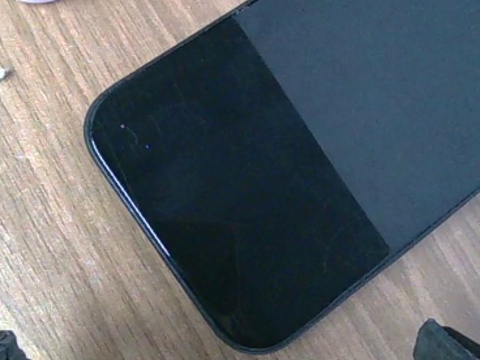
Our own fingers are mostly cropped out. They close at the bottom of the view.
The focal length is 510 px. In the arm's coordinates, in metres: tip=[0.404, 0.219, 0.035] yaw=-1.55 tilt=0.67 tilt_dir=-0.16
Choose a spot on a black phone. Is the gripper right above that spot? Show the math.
Black phone: at (287, 149)
Where the gripper would land: (210, 345)
Offset right in the picture ≈ 0.018 m
Offset up in the picture ≈ 0.045 m
Picture right, in the arm's axes = (cos(yaw), sin(yaw)) = (cos(-1.55), sin(-1.55)) = (0.021, -1.000)
Picture up, in the arm's axes = (-sin(yaw), cos(yaw)) = (1.000, 0.021)
Move = offset right · picture right + offset up · picture up = 0.018 · (0.021, -1.000) + 0.045 · (1.000, 0.021) = (0.045, -0.017) m
Target = tip + move = (0.404, 0.219) + (0.045, -0.017) = (0.449, 0.202) m
Length of the move = √(0.045² + (-0.017)²) = 0.048 m
Lined up (within 0.02 m)? 0.048 ≥ 0.02, so no
